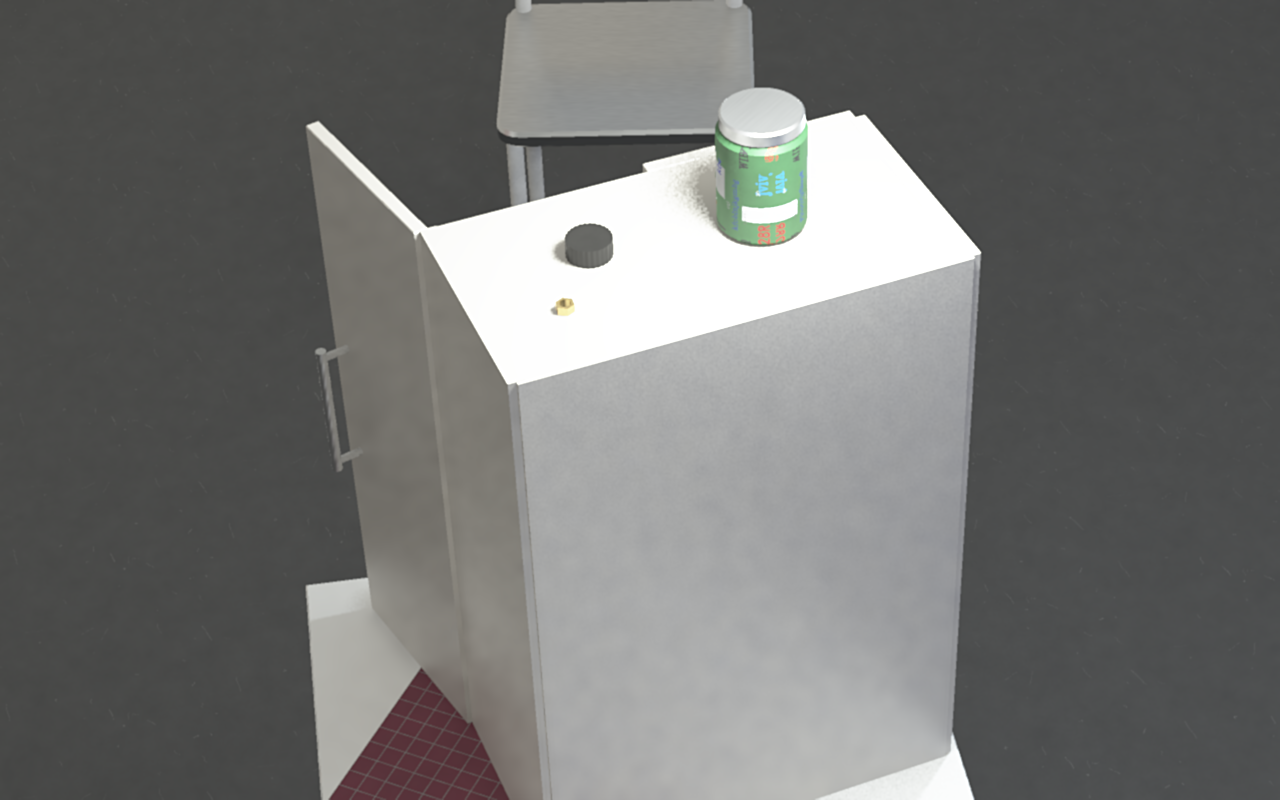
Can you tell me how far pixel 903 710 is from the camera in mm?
2762

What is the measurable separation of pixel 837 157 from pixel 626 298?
289 millimetres

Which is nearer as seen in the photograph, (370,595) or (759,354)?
(759,354)

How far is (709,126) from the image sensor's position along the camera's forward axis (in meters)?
4.51

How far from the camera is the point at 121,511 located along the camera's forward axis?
4.51 metres

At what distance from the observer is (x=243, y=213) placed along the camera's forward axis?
5.15m

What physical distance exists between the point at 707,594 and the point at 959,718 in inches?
63.79

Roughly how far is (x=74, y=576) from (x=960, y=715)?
4.800 feet

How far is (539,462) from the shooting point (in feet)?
7.74

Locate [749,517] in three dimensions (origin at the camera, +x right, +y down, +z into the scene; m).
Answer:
(0.103, 0.110, 2.503)

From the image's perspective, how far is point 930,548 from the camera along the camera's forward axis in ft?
8.62

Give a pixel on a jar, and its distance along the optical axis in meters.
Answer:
(761, 166), 2.372 meters

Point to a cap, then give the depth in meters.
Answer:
(589,245), 2.412 meters

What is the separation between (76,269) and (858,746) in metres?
2.67

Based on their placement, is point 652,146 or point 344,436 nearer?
point 344,436

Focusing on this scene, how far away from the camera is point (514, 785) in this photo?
108.78 inches

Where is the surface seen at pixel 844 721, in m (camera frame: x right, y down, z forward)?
(0.209, 0.329, 2.737)

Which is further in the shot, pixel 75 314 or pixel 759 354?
pixel 75 314

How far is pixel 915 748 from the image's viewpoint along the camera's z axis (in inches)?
110.56
